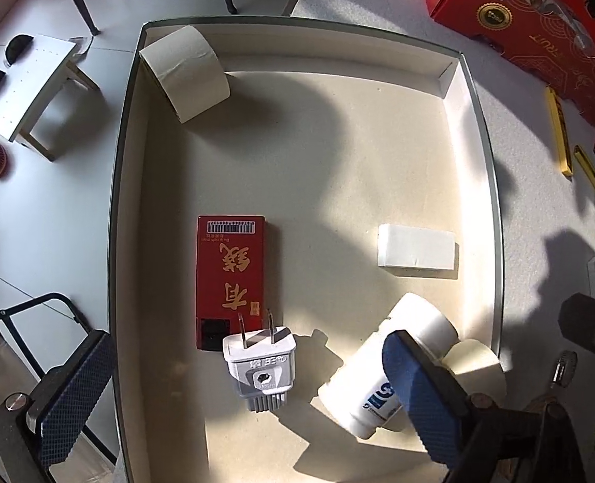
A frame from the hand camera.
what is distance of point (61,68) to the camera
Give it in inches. 19.9 in
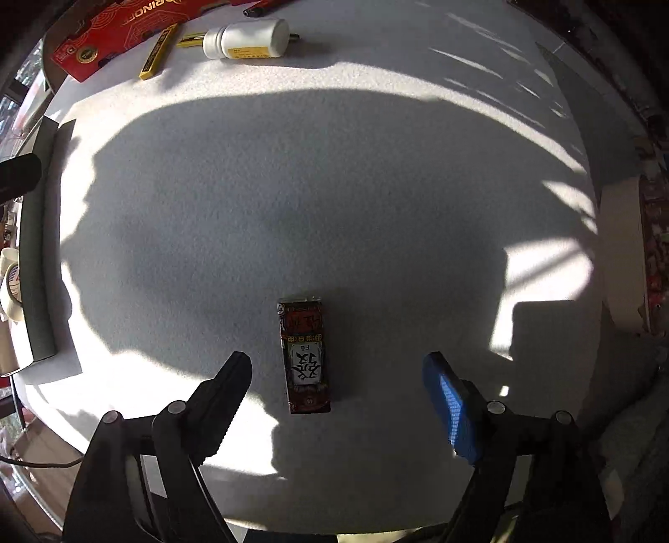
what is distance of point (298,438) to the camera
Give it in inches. 6.8 in
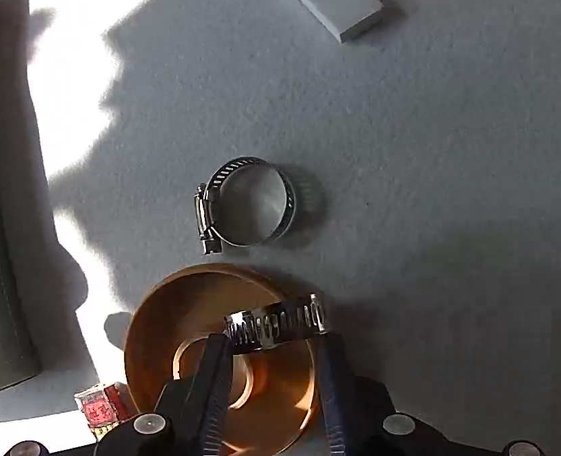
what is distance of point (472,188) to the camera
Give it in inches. 6.0 in
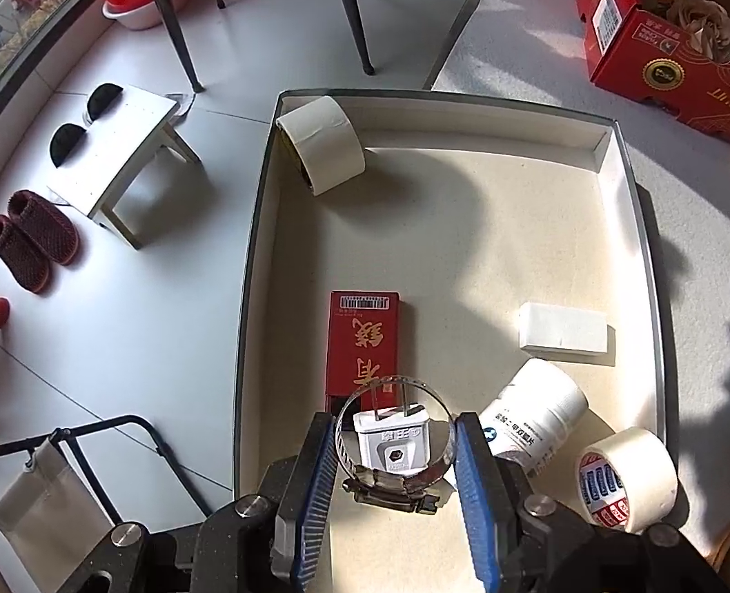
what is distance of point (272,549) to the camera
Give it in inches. 2.8 in
